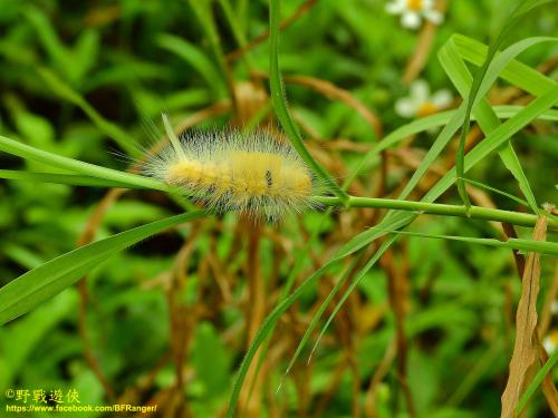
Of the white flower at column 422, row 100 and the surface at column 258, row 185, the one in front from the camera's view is the surface at column 258, row 185.
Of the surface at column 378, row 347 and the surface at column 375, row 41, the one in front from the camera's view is the surface at column 378, row 347.
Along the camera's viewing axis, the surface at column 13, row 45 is 60.6 cm out.
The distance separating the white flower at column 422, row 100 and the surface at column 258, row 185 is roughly 29.8 cm.
